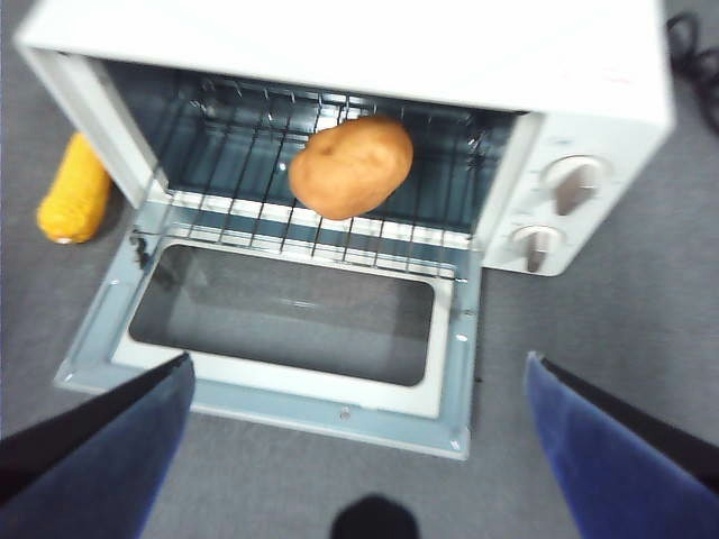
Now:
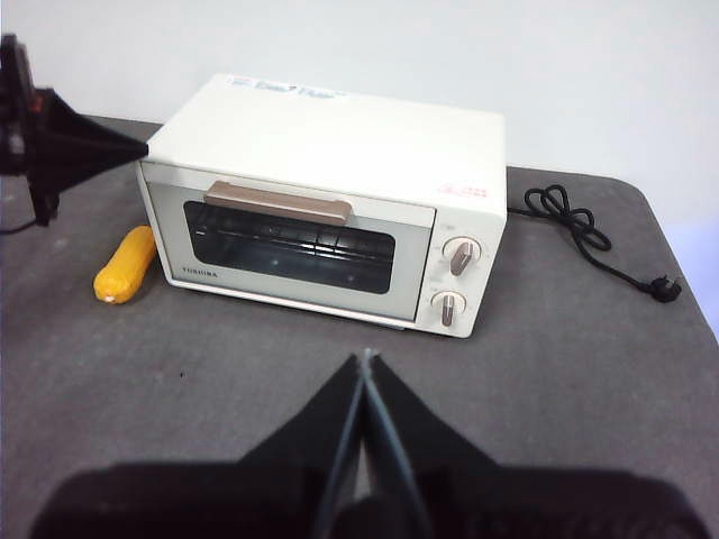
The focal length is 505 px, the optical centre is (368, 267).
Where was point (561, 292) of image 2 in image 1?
[677, 187]
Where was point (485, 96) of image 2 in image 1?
out of view
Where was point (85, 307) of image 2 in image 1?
[40, 248]
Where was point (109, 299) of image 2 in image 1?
[64, 240]
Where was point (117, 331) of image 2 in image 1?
[85, 283]
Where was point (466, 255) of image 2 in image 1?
[586, 189]
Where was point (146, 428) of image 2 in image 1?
hidden
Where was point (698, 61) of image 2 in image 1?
out of view
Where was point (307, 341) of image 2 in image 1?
[336, 284]
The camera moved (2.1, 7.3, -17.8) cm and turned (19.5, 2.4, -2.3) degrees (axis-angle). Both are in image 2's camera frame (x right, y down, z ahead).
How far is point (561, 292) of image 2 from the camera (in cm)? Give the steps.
Match in image 1: (677, 187)
Lens distortion: small
With the camera's turn undone = (677, 187) rotated by (-19.5, -2.4, 2.3) degrees = (650, 372)
Shift in x = 650 − 561 = 89 px
Pixels from centre = 650 − 368 = 282 px
Depth = (focal length × move right − pixels from centre × move ahead) / shift = (505 × 2.1 − 282 × (-17.8)) / 89 = (1060.5 − (-5019.6)) / 89 = 6080.1 / 89 = 68.3 cm
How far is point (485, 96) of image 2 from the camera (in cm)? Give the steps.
Match in image 1: out of view, so can't triangulate
Depth by eye ≈ 82.2 cm
